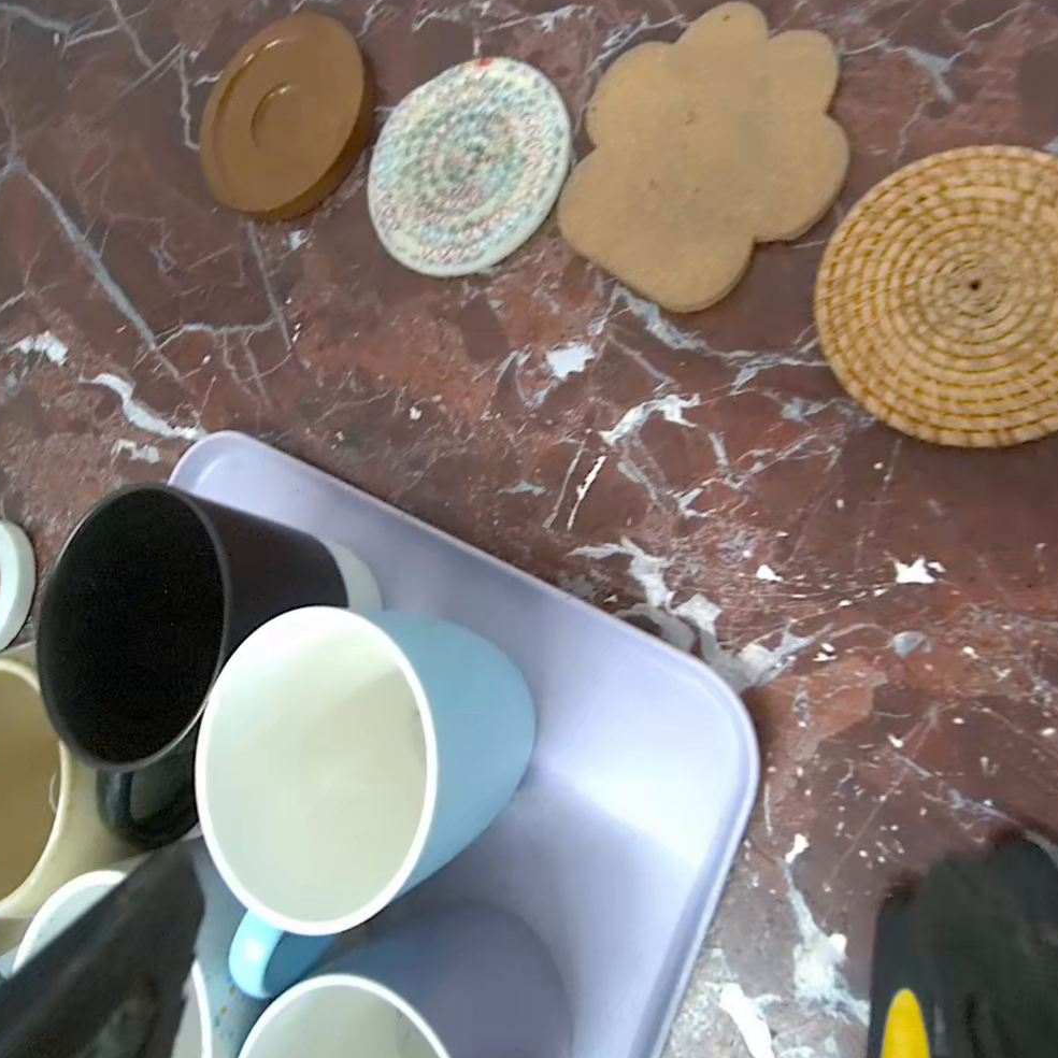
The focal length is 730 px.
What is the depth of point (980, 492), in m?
0.255
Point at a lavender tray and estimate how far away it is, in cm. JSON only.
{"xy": [608, 853], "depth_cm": 27.5}
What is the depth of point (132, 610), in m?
0.286
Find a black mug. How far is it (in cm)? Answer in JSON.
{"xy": [177, 570], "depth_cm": 29.4}
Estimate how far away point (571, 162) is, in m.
0.335
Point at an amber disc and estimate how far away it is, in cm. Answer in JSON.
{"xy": [291, 104], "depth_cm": 39.9}
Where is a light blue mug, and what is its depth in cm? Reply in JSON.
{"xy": [363, 737], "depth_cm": 26.9}
